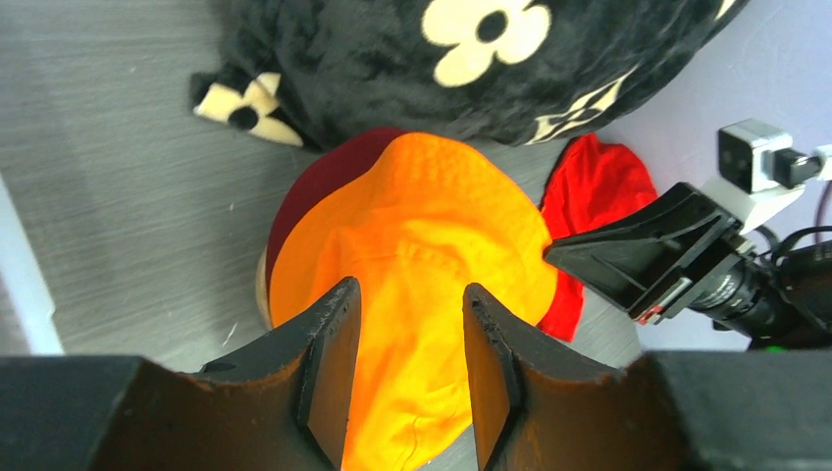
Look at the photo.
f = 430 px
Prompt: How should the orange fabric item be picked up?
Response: Pinch a fold of the fabric between the fingers and lift it gently so it doesn't snag.

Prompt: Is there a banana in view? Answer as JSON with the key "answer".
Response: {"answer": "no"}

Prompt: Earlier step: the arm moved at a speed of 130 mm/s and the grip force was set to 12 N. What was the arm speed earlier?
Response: The arm speed was 130 mm/s.

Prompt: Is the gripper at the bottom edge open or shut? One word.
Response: Open

